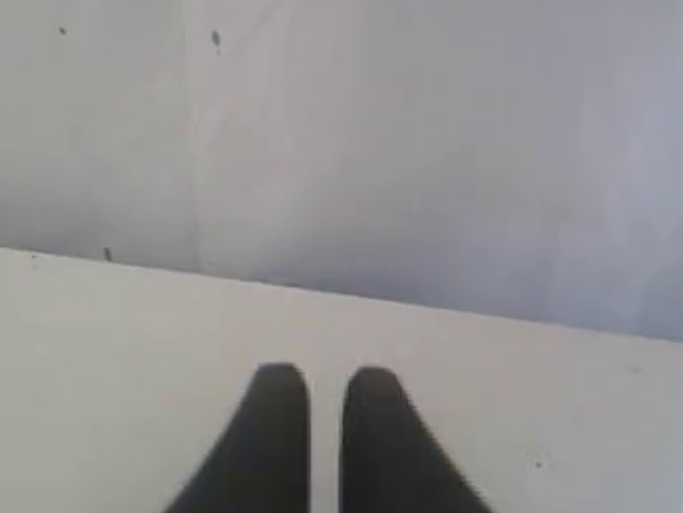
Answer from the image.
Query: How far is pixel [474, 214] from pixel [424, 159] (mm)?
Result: 55
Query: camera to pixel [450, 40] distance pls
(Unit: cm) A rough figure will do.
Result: 58
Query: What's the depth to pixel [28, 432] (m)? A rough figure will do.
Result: 0.57
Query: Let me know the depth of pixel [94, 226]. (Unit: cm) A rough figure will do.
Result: 71
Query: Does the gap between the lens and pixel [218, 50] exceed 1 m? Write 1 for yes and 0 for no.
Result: 0
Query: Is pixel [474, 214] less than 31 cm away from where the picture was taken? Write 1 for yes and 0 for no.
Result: 0
